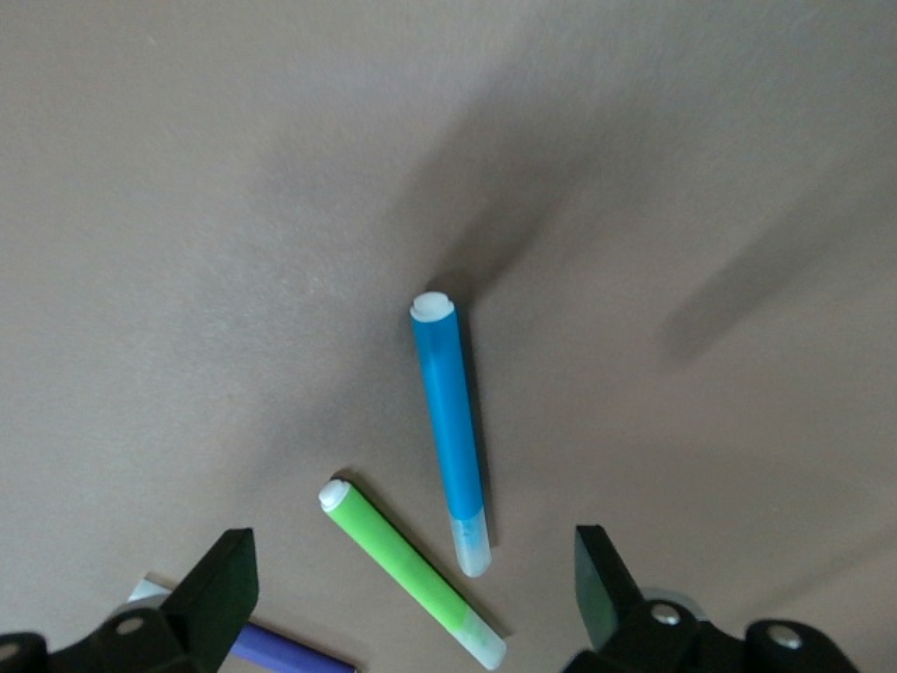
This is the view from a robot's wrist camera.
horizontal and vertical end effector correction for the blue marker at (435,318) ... Right by 1 cm and up by 6 cm
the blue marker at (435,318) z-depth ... 18 cm
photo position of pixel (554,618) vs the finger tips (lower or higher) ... Lower
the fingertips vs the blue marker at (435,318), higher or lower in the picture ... Lower
